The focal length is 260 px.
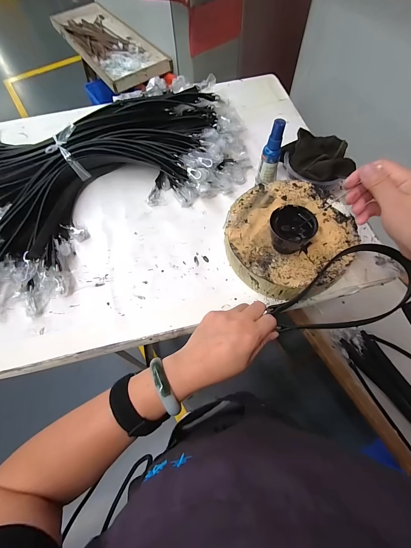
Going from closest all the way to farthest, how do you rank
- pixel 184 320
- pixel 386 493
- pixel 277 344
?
pixel 386 493 < pixel 184 320 < pixel 277 344

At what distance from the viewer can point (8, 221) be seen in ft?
1.435

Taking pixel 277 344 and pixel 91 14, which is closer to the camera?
pixel 277 344

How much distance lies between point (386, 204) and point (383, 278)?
0.196 meters

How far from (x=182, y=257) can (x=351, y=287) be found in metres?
0.283

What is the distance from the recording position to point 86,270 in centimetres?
45.5

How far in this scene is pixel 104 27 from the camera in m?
1.803

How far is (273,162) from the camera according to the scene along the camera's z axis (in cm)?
45.3

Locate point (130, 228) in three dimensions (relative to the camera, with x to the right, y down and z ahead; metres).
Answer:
(-0.139, -0.084, 0.489)

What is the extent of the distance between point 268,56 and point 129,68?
0.867 m

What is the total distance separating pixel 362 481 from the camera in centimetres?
18.8

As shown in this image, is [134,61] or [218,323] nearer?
[218,323]

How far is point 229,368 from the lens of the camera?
28.8 centimetres

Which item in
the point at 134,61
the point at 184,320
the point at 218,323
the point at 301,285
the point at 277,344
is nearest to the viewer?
the point at 218,323

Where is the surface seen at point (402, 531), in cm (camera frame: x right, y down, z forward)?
(11.9, 15.6, 15.9)

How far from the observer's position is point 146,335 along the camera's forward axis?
0.404 metres

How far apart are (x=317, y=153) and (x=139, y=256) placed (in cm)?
36.1

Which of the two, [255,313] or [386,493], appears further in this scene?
[255,313]

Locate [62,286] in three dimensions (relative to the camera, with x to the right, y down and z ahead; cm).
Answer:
(-22.9, 2.0, 42.2)

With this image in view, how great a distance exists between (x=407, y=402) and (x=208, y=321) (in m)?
0.761

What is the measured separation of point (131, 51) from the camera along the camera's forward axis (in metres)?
1.622

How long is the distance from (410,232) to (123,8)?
2633 mm

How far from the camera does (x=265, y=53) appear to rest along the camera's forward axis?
1.175 meters
